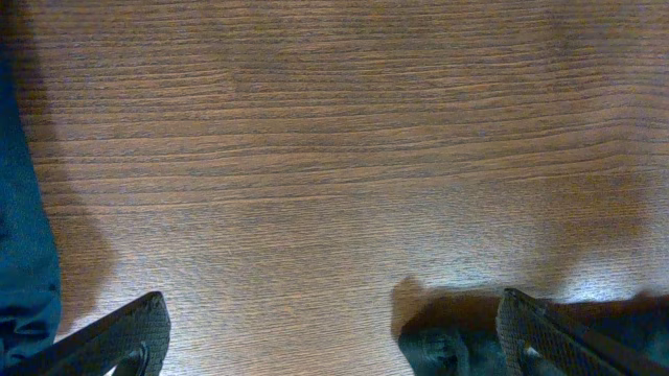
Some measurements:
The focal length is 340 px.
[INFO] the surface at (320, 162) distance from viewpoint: 16.6 centimetres
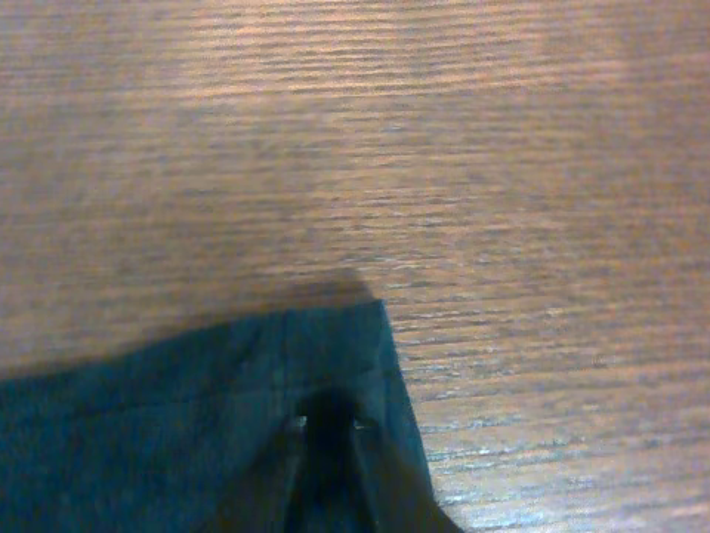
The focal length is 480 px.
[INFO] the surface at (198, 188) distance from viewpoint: 10.9 centimetres
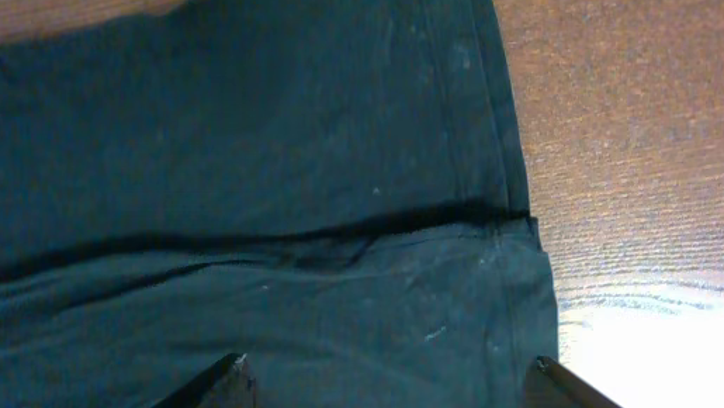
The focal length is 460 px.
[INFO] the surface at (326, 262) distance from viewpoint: 25.0 centimetres
